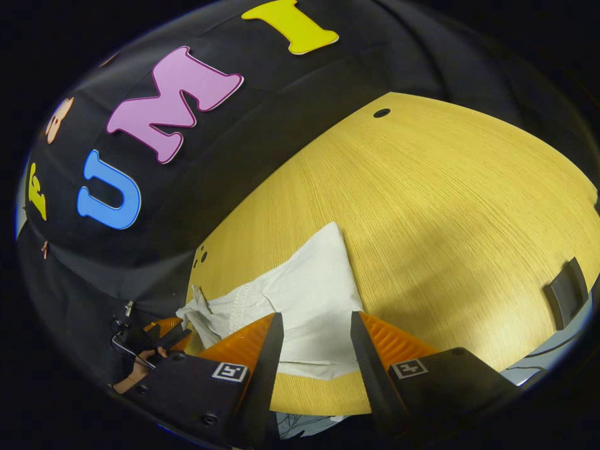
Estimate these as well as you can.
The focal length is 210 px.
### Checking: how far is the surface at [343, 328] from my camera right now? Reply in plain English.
The surface at [343, 328] is at a depth of 20.0 cm.

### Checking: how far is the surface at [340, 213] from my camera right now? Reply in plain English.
The surface at [340, 213] is at a depth of 34.1 cm.

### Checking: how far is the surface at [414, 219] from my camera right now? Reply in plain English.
The surface at [414, 219] is at a depth of 23.3 cm.

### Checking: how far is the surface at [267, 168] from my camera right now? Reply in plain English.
The surface at [267, 168] is at a depth of 64.2 cm.

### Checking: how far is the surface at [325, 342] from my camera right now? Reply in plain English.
The surface at [325, 342] is at a depth of 20.2 cm.

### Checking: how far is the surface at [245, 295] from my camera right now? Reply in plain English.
The surface at [245, 295] is at a depth of 35.1 cm.

